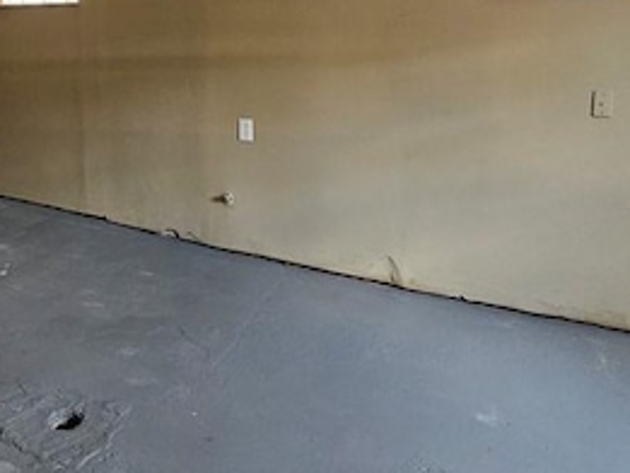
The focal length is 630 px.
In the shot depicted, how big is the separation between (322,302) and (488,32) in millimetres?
1502

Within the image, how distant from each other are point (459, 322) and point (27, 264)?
2.29 metres

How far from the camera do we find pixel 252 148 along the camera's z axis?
360 cm

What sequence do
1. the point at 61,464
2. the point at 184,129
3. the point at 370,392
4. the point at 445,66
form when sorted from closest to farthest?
the point at 61,464 < the point at 370,392 < the point at 445,66 < the point at 184,129

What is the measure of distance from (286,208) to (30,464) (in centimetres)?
196

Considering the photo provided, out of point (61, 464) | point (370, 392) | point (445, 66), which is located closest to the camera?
point (61, 464)

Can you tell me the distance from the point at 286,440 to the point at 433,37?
192 centimetres

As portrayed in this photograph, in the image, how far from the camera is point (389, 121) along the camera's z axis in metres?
3.26

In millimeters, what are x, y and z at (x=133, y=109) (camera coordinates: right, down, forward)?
(-1168, -815, 3829)

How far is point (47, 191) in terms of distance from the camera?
14.2 ft

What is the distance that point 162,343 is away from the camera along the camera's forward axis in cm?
279

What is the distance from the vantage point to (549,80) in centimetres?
297

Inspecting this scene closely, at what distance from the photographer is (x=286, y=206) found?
3.62 m

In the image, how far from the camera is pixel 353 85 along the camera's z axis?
3.27 m

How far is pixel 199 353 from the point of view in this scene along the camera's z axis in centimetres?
274

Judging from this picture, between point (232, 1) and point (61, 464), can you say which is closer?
point (61, 464)

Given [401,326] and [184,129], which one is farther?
[184,129]

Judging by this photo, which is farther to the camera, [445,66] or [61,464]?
[445,66]

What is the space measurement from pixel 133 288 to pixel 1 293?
0.68m

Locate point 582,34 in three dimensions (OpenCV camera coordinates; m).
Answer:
(1.11, -0.89, 2.86)

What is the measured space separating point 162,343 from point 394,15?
1897 millimetres

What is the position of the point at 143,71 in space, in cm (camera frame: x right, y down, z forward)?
(-108, -104, 371)

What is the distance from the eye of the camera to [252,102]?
11.5ft
